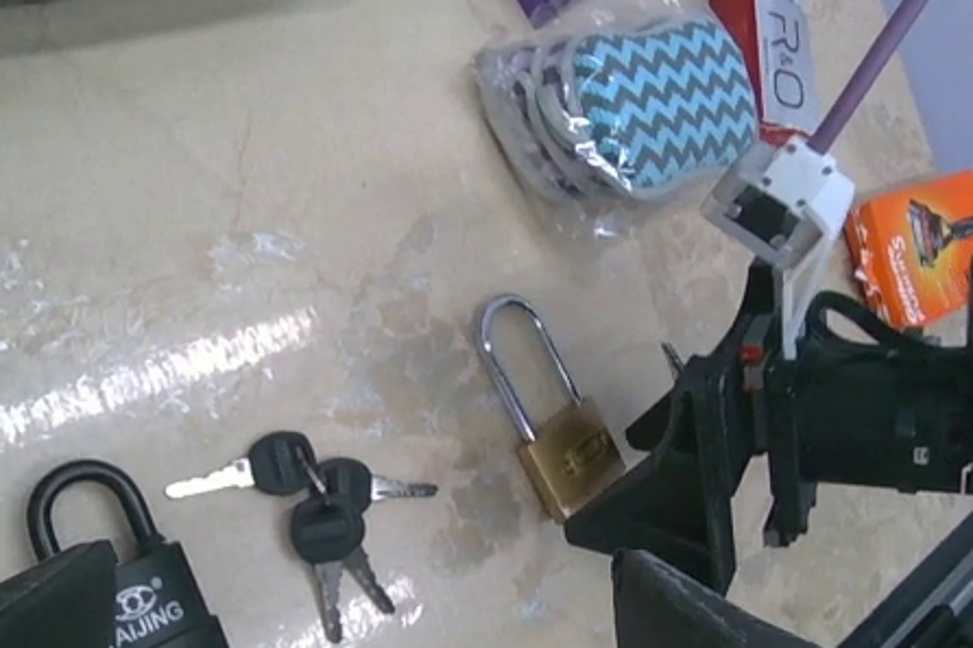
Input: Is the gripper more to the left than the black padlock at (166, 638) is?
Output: no
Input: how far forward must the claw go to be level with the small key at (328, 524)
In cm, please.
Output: 12.2 cm along the approach axis.
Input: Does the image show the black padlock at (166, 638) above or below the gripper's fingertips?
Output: In the image, the black padlock at (166, 638) is below the gripper's fingertips.
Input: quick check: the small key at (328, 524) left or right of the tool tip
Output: For the small key at (328, 524), it's left.
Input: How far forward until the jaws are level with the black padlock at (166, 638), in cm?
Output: I'd say 6.2 cm.
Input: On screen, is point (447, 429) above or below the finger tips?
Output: In the image, point (447, 429) is above the finger tips.
